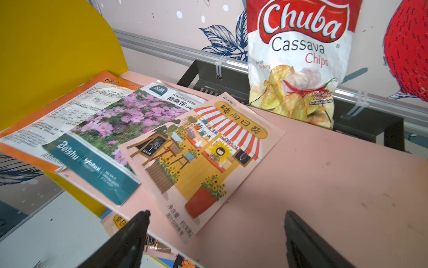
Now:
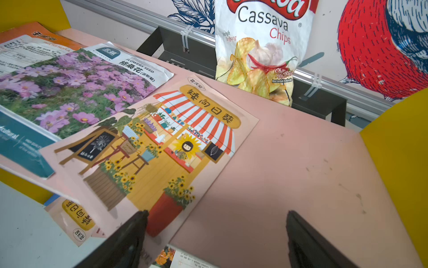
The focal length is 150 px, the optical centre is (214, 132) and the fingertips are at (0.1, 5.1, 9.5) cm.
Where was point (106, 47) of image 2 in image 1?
[156, 86]
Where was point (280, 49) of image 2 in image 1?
[318, 72]
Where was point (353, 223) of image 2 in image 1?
out of view
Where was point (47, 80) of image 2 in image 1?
[117, 119]
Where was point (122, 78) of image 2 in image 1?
[170, 113]
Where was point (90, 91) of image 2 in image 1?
[148, 126]
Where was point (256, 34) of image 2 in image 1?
[290, 61]
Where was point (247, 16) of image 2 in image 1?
[281, 45]
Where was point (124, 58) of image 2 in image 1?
[171, 93]
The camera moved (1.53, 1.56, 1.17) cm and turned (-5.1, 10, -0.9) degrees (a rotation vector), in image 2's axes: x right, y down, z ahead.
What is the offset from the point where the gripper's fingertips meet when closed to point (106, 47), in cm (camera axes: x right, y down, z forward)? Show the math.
Match in image 1: (156, 86)
Lens distortion: small, but non-square pixels can throw off triangulation
Depth by eye ≈ 21.0 cm
Right of the camera ≈ -15.2 cm
Down from the camera ≈ -11.0 cm
From the fingertips = (right, down, depth) - fingertips = (-15.2, -11.0, 21.0) - (0.1, 5.1, 9.5) = (-15.3, -16.1, 11.5) cm
Between the fingers? no
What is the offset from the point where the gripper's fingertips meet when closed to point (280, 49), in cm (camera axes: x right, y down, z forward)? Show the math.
Match in image 1: (318, 72)
Lens distortion: small, but non-square pixels can throw off triangulation
Depth by eye ≈ 22.9 cm
Right of the camera ≈ 10.1 cm
Down from the camera ≈ -11.8 cm
From the fingertips = (right, down, depth) - fingertips = (10.1, -11.8, 22.9) - (0.1, 5.1, 9.5) = (10.0, -16.9, 13.4) cm
Between the fingers? no
